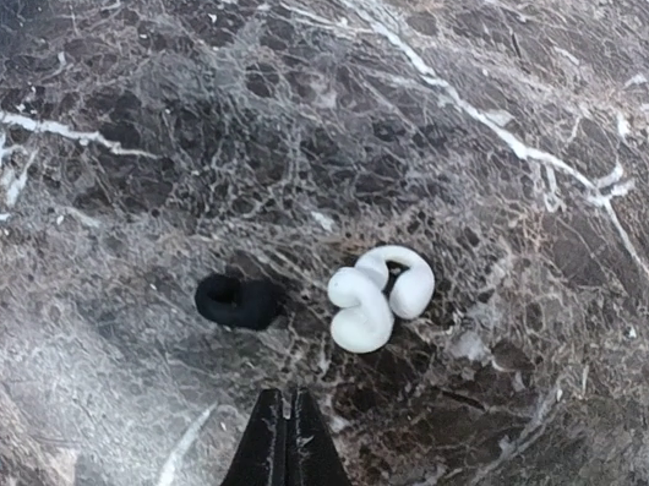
If the arm must approach the black earbud near (234,302) from the side without crossing over the white earbud near (361,327) in the image, should it come from the right or left?

left

If a robot mixed up left and right and fetched what it thought was the right one of the white earbud near (361,327) and the black earbud near (234,302) in this image, which would it bring, the white earbud near (361,327) or the black earbud near (234,302)?

the black earbud

